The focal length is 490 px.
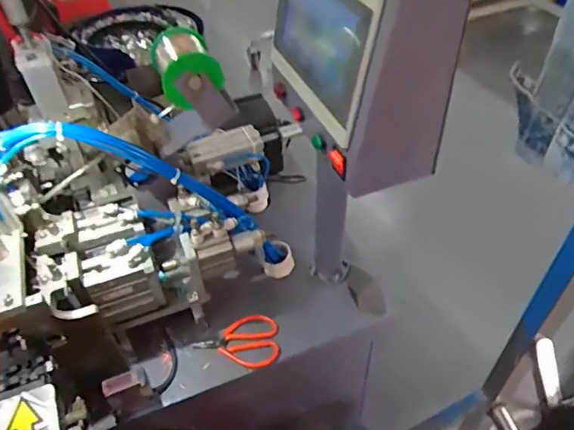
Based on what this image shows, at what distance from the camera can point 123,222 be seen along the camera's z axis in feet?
1.988

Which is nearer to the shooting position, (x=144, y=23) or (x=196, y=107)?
(x=196, y=107)

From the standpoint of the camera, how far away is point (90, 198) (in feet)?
2.222

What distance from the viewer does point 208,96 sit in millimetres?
566

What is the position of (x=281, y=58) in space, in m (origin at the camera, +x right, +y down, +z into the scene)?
(-0.006, -0.177, 0.552)

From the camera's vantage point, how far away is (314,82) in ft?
1.692

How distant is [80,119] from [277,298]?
370 mm

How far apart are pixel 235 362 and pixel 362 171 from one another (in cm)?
32.6

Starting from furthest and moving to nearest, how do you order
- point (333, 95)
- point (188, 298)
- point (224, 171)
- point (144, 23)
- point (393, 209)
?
point (393, 209)
point (144, 23)
point (224, 171)
point (188, 298)
point (333, 95)

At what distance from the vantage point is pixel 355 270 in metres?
0.745

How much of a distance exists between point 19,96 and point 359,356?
597 mm

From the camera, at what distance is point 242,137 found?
72.7 centimetres

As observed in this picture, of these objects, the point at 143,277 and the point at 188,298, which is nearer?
the point at 143,277

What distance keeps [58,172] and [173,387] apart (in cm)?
34.9

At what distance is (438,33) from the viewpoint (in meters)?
0.402

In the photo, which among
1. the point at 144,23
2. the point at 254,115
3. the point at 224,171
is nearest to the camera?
the point at 224,171

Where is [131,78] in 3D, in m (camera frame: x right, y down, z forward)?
(-0.287, -0.251, 0.890)

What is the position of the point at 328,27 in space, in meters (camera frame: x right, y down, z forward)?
(0.039, -0.180, 0.472)

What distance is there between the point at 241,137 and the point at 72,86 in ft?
0.801

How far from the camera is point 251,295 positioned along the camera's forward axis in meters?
0.738

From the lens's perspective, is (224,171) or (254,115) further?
(254,115)

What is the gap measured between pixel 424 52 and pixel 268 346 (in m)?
0.424

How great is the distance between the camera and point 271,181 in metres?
0.892
